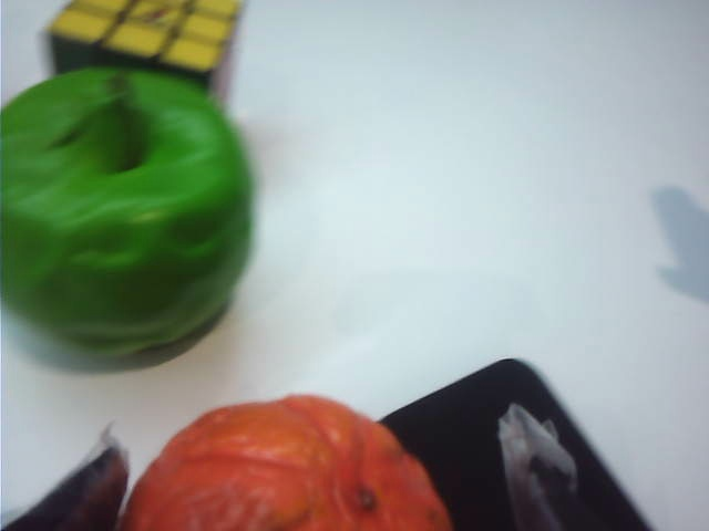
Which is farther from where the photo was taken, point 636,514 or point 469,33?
point 469,33

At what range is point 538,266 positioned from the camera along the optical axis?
25.0 cm

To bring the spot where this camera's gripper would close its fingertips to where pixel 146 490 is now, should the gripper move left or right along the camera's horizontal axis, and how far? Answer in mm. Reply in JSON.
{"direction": "left", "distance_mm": 29}

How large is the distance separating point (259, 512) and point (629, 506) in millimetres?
153

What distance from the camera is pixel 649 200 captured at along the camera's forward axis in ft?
1.03

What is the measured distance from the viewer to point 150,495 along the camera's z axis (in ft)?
0.29

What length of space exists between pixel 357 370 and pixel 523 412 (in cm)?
6.4

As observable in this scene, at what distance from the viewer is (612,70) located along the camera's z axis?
0.42 meters

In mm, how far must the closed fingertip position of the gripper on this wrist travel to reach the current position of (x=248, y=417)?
16

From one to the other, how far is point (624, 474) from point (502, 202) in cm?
14.2

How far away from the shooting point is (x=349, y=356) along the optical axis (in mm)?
191

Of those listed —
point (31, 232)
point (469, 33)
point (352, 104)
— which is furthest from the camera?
point (469, 33)

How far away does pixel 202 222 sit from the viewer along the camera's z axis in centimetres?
13.1

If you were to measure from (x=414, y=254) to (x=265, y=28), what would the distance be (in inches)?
7.29

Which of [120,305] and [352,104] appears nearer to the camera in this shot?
[120,305]

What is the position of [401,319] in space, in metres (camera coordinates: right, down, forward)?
(0.016, 0.022, 0.208)

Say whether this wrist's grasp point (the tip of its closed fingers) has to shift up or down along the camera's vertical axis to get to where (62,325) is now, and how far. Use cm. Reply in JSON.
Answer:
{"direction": "up", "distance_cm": 2.3}

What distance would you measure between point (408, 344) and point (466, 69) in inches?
9.25

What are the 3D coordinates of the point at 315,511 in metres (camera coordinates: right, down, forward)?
(-0.008, 0.040, 0.082)

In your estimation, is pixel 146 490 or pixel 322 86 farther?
pixel 322 86

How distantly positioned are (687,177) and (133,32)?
34.4 centimetres

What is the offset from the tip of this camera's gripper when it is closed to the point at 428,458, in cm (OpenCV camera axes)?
(3.0, 2.6, 7.2)

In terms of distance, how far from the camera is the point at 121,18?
0.596ft

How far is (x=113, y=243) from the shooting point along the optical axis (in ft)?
0.39

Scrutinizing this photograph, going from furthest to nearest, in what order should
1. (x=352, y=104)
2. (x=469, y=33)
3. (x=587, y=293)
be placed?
(x=469, y=33) → (x=352, y=104) → (x=587, y=293)

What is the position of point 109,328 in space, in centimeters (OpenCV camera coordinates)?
(-6.8, 1.6, 13.4)

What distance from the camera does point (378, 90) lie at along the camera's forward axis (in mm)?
307
